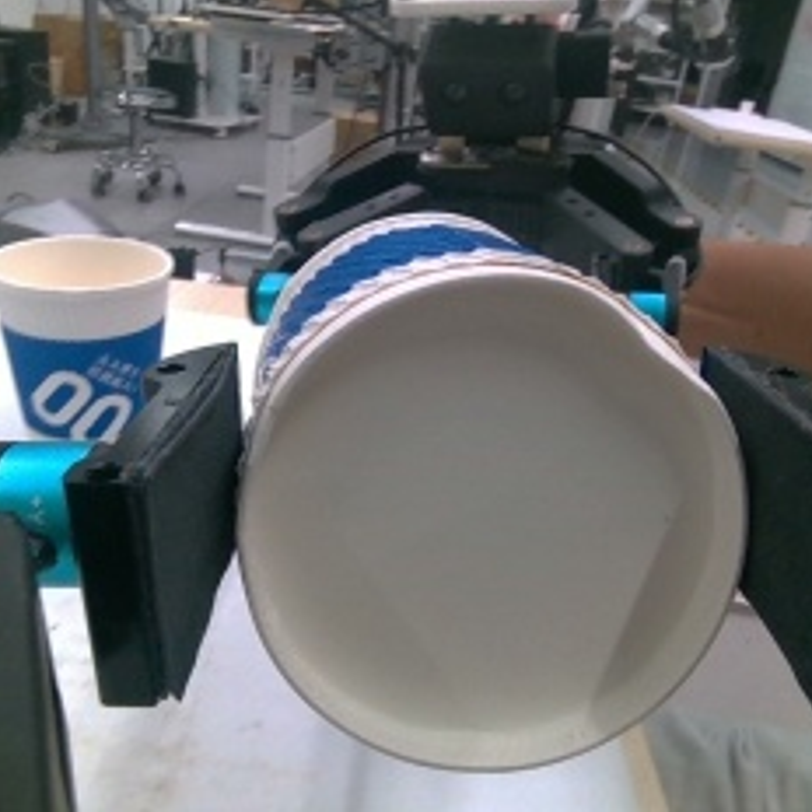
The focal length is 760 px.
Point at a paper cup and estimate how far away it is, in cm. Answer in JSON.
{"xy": [495, 488], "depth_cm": 9.1}
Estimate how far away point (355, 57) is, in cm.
147.3
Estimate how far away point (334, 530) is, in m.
0.091
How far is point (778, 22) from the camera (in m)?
4.356
